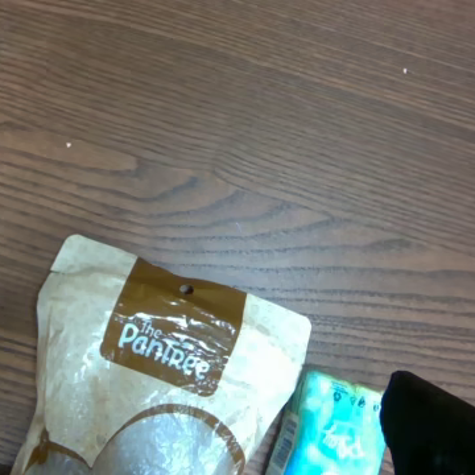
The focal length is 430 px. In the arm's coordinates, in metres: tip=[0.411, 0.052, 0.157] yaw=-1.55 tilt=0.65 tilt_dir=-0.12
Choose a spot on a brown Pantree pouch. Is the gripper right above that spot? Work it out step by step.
Brown Pantree pouch: at (170, 354)
Going straight down, the gripper lands at: (145, 348)
Gap right in the image ≈ 0.014 m
Gap up in the image ≈ -0.003 m
Image right, in the arm's axes = (cos(yaw), sin(yaw)) = (cos(-1.55), sin(-1.55)) = (0.021, -1.000)
Image up, in the arm's axes = (-sin(yaw), cos(yaw)) = (1.000, 0.021)
Move = gap right × image right + gap up × image up = 0.014 × (0.021, -1.000) + (-0.003) × (1.000, 0.021) = (-0.003, -0.014) m
New position = tip + move = (0.411, 0.052) + (-0.003, -0.014) = (0.408, 0.038) m
Length of the move = √((-0.003)² + (-0.014)²) = 0.014 m
Lined up (within 0.02 m)? 0.014 < 0.02, so yes
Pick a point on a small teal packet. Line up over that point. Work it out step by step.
Small teal packet: at (329, 443)
Going straight down, the gripper lands at: (145, 348)
Gap right in the image ≈ 0.100 m
Gap up in the image ≈ -0.051 m
Image right, in the arm's axes = (cos(yaw), sin(yaw)) = (cos(-1.55), sin(-1.55)) = (0.021, -1.000)
Image up, in the arm's axes = (-sin(yaw), cos(yaw)) = (1.000, 0.021)
Move = gap right × image right + gap up × image up = 0.100 × (0.021, -1.000) + (-0.051) × (1.000, 0.021) = (-0.049, -0.101) m
New position = tip + move = (0.411, 0.052) + (-0.049, -0.101) = (0.362, -0.049) m
Length of the move = √((-0.049)² + (-0.101)²) = 0.112 m
Lined up before the move (within 0.02 m)? 0.112 ≥ 0.02, so no
